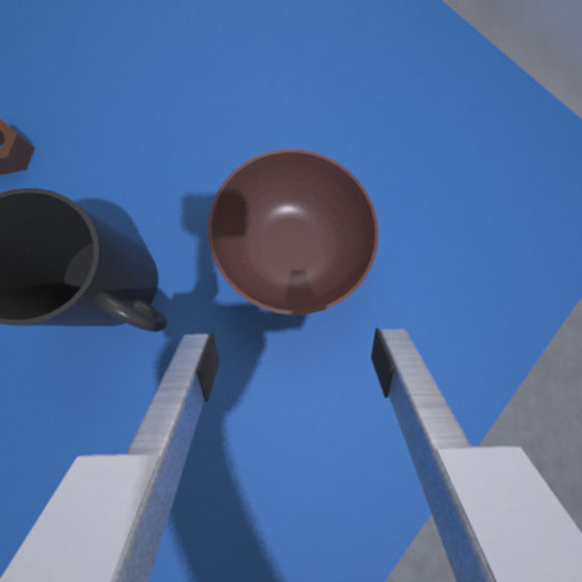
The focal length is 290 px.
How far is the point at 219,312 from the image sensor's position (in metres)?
0.27

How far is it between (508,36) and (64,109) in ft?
1.65

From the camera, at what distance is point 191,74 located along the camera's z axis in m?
0.29

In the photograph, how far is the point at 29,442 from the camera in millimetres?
238

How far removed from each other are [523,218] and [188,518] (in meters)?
0.43

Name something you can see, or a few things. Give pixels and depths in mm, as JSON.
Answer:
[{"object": "mug", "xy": [61, 265], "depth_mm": 247}, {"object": "bowl", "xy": [293, 232], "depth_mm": 276}]

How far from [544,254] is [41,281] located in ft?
1.54

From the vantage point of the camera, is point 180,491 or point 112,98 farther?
point 112,98

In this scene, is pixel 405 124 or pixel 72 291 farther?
pixel 405 124

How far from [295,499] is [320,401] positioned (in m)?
0.09

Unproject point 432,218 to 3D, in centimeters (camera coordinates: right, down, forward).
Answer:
(14.6, -7.5, 29.5)

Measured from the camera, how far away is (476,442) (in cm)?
26.9

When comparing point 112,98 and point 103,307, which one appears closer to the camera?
point 103,307

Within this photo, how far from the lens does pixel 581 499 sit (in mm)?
959

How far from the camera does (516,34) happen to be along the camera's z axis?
33.9 cm

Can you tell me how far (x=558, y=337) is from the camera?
102.7 centimetres

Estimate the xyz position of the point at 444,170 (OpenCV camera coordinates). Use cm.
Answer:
(16.3, -12.7, 30.3)

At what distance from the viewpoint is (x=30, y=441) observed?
23.8 centimetres
